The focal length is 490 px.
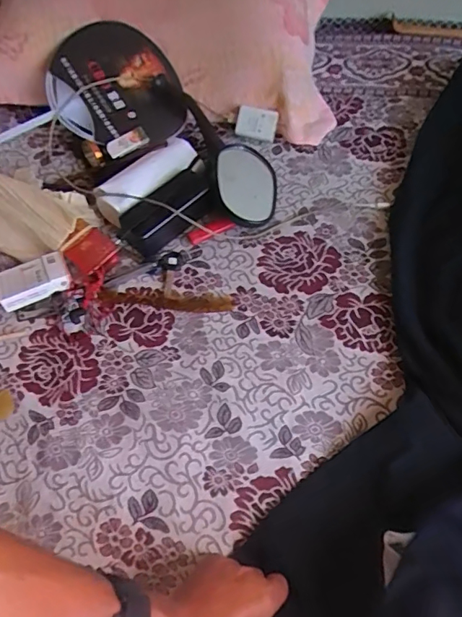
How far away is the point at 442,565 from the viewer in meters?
0.42

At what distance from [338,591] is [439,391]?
0.744 feet

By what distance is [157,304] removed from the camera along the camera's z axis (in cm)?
63.9

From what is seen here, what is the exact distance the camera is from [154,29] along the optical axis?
33.60 inches

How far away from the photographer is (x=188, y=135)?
793 millimetres

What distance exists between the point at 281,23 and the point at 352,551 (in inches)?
28.78

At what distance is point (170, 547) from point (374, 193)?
0.53 m

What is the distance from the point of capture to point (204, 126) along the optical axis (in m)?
0.82

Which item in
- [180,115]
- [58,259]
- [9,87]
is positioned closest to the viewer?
[58,259]

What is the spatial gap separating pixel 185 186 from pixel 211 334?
0.22 metres

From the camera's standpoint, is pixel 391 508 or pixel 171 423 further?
pixel 171 423

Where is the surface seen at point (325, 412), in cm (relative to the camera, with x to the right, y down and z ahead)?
(10.6, 11.8, 55.9)

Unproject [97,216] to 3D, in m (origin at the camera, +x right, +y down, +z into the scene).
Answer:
(-0.193, -0.133, 0.713)

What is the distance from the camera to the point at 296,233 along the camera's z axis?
68.7 cm

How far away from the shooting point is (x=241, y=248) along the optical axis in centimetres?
67.6

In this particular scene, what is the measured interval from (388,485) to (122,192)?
487 millimetres

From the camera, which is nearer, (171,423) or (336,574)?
(336,574)

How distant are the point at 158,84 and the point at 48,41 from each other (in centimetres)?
20.0

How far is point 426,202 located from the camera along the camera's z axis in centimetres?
67.9

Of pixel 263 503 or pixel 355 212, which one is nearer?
pixel 263 503

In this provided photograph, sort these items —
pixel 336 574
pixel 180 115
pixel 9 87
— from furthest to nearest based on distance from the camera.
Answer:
pixel 9 87 > pixel 180 115 > pixel 336 574

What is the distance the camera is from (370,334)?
0.60 m

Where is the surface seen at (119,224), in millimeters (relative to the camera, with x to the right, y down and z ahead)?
(-155, -117, 684)
